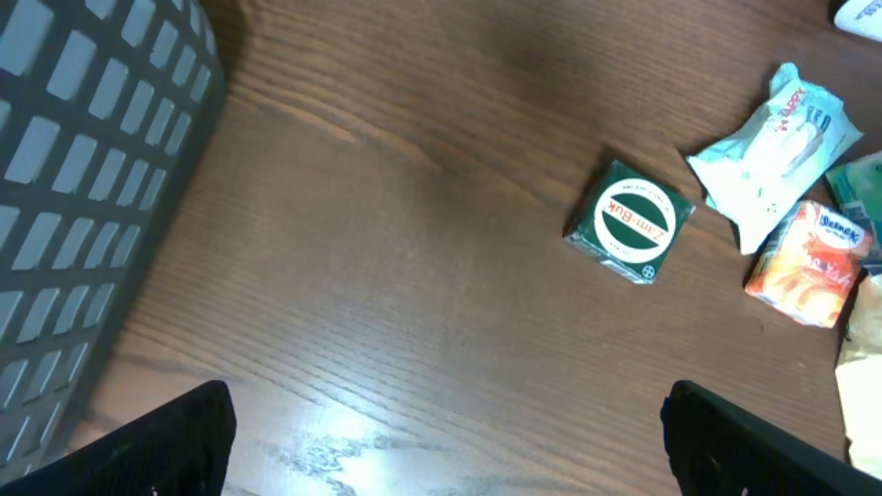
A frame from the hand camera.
Query: Suppose the wrist-camera picture is spun 180 degrees. Of the orange pack at 806,269 or the snack packet at 758,170, which ends up closer to the image's bottom?
Result: the snack packet
Query: Where should a robot be, right or left of the dark green Zam-Buk box at 626,226, to pull it away from the side edge of the picture it's nearest?
Result: left
Query: Would a gripper starting at the left edge of the image have more or less risk of hitting the orange pack at 806,269 than one at the right edge?
Result: less
